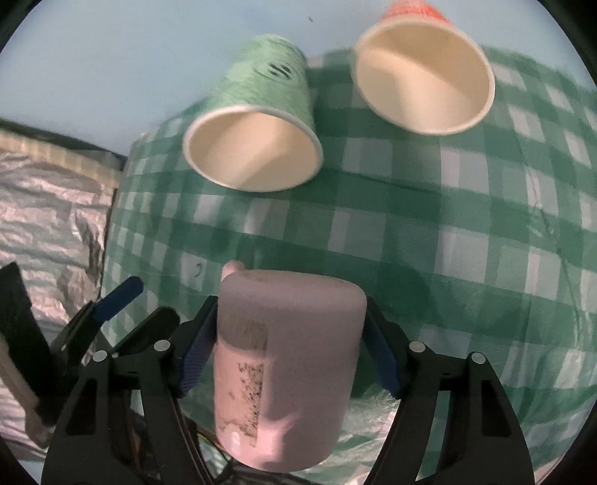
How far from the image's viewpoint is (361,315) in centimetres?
9.2

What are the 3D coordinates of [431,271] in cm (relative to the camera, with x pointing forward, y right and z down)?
(11.7, 8.3, 1.7)

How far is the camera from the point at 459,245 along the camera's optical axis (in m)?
0.111

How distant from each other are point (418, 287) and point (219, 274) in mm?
150

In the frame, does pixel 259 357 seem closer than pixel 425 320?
Yes

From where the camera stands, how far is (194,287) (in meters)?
0.198

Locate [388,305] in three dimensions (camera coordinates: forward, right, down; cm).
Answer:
(12.5, 5.9, 3.8)

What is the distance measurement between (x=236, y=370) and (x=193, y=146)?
124 mm

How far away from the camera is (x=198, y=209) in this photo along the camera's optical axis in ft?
0.699

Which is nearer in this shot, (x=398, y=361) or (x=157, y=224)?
(x=398, y=361)

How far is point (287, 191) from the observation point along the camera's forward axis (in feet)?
0.556

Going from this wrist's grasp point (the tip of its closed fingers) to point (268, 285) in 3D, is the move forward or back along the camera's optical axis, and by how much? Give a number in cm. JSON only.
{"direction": "back", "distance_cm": 4.0}

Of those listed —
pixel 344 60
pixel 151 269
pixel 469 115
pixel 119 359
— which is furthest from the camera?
pixel 151 269

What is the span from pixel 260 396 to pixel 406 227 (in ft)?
0.394

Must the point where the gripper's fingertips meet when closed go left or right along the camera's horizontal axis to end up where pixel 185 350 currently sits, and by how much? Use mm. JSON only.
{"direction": "left", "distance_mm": 39}

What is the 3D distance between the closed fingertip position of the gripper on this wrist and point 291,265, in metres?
0.035

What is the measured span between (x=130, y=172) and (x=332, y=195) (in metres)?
0.374

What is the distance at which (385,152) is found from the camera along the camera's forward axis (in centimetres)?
14.0

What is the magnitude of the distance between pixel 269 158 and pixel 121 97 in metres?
0.303

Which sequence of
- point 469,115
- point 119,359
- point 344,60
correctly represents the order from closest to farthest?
point 119,359 < point 469,115 < point 344,60

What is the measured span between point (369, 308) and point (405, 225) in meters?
0.060

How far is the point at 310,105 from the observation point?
13.4cm

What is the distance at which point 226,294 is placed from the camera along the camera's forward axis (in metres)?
0.092

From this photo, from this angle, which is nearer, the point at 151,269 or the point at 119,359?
the point at 119,359

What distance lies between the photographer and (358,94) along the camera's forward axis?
0.156 m

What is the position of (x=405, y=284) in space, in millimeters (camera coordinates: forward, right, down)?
(123, 68, 25)

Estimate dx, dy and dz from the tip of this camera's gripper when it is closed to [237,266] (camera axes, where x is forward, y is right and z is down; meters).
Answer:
(0.020, -0.036, -0.021)
